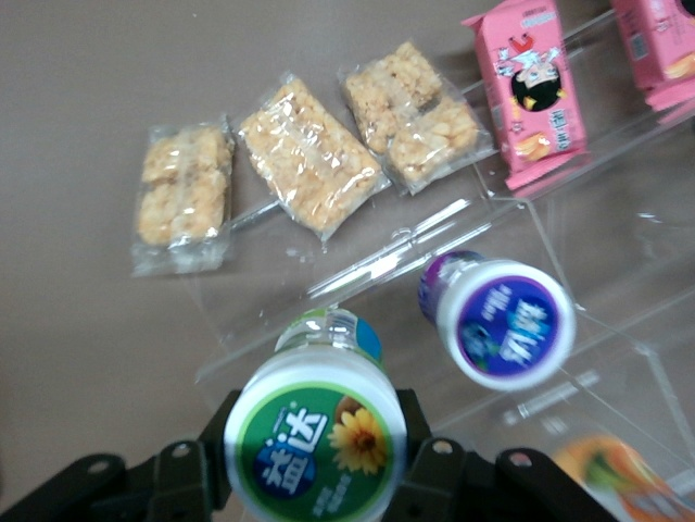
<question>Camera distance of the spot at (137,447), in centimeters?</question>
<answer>Roughly 35.8 cm.</answer>
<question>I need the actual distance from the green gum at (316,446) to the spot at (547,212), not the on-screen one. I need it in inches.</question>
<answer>approx 11.6 in</answer>
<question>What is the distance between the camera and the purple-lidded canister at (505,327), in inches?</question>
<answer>Roughly 6.9 in.</answer>
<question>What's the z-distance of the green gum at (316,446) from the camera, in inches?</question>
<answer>Maybe 4.7 in.</answer>
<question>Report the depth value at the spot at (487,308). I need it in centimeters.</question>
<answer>That's 17.4 cm.</answer>
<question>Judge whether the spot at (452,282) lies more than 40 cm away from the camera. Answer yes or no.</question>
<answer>No.</answer>
